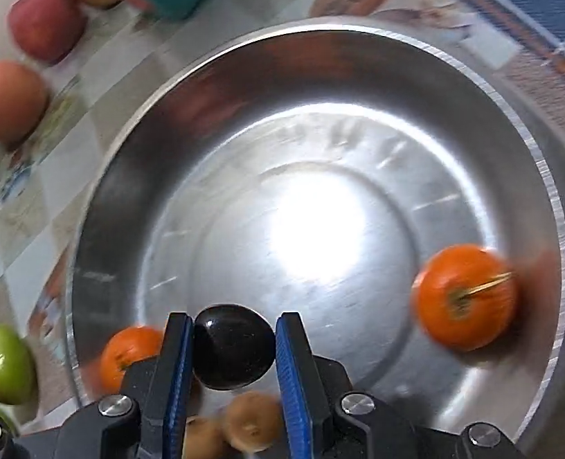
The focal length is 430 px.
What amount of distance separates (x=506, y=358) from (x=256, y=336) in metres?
0.092

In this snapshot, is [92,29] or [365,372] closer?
[365,372]

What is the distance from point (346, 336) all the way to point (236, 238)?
0.237 ft

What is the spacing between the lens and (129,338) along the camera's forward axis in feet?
0.585

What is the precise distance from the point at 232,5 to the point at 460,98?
0.175 m

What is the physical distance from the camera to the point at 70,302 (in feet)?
0.652

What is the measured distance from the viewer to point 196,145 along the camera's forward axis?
0.220 metres

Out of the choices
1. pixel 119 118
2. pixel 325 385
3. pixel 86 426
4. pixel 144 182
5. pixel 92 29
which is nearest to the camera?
pixel 86 426

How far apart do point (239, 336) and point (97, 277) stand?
0.125 metres

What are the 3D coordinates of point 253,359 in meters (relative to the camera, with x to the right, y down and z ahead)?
(-0.008, 0.038, 0.119)

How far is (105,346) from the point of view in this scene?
200 millimetres

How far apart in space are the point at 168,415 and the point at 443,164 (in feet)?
0.472

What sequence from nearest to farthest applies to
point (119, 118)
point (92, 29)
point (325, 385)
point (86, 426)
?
1. point (86, 426)
2. point (325, 385)
3. point (119, 118)
4. point (92, 29)

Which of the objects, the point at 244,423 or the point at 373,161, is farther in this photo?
the point at 373,161

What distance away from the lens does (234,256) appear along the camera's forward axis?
0.667ft

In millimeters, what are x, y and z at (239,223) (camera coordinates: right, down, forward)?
(-21, -3, 207)

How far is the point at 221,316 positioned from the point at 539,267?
10.8cm

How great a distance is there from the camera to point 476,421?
13.2 cm

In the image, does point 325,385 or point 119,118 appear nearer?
point 325,385

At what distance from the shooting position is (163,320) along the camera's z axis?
8.28 inches

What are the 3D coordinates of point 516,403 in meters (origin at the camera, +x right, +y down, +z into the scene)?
(0.079, 0.057, 0.116)

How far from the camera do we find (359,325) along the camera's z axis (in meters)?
0.170

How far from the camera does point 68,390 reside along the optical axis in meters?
0.226
